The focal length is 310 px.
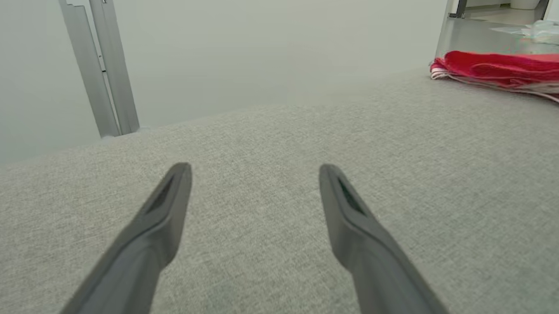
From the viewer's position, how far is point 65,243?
144 millimetres

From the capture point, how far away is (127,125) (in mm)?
579

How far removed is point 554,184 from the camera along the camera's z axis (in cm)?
20.2

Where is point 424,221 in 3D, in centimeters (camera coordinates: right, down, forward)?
(7.4, 3.3, 16.8)

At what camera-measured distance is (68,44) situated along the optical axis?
0.469m

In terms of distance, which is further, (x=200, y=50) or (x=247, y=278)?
(x=200, y=50)

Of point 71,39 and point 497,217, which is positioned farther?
point 71,39

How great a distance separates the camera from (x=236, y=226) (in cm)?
16.0

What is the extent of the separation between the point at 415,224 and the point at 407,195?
0.079ft

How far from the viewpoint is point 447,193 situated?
19.0cm

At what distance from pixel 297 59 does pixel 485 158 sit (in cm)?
58.5

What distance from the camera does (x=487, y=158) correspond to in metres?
0.226

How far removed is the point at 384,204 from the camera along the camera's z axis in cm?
17.9

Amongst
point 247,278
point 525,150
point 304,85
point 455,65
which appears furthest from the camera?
point 304,85

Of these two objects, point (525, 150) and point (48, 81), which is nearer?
point (525, 150)

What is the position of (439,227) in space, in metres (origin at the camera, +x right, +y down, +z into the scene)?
(0.080, 0.035, 0.164)

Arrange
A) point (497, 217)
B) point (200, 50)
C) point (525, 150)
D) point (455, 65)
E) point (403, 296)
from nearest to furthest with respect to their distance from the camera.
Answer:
point (403, 296), point (497, 217), point (525, 150), point (455, 65), point (200, 50)

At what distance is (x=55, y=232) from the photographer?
0.152 meters

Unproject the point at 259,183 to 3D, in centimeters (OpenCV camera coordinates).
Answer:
(-1.3, 1.7, 19.4)

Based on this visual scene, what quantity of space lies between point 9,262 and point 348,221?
158mm

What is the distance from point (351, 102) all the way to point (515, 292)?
235mm

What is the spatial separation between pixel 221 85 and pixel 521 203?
0.575 metres
